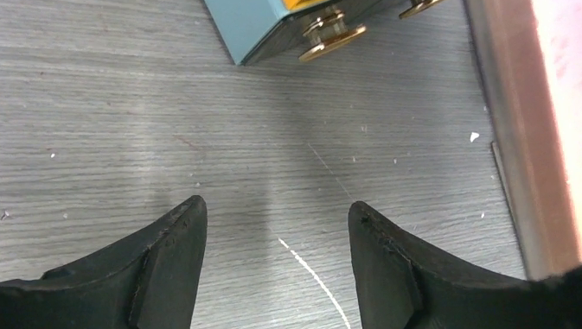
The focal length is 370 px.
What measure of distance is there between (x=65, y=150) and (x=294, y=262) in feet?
0.460

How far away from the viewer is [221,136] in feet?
0.704

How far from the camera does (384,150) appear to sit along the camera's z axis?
26.2cm

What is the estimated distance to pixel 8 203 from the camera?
16.9 centimetres

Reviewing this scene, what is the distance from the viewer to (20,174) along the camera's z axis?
0.564 ft

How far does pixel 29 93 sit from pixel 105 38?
46 mm

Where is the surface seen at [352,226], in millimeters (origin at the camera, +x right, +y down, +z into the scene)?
(22, 23, 137)

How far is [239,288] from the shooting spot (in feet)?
0.698

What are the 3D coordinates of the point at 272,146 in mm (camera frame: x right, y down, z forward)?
(-11, -11, 227)

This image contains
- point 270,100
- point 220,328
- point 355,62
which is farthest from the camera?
point 355,62

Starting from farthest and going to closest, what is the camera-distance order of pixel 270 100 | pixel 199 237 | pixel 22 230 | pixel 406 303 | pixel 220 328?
pixel 270 100
pixel 220 328
pixel 22 230
pixel 199 237
pixel 406 303

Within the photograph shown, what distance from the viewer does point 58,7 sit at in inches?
7.22

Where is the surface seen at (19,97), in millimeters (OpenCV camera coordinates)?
(-130, -32, 174)

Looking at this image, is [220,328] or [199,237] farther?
[220,328]

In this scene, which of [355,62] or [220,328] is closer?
[220,328]

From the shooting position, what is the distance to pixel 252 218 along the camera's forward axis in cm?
21.9

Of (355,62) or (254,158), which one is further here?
(355,62)

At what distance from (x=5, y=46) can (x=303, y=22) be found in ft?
0.469

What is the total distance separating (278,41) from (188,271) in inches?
4.95

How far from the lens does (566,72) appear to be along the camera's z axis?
84 mm

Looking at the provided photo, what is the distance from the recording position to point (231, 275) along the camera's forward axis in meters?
0.211

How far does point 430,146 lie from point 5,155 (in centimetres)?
26.2
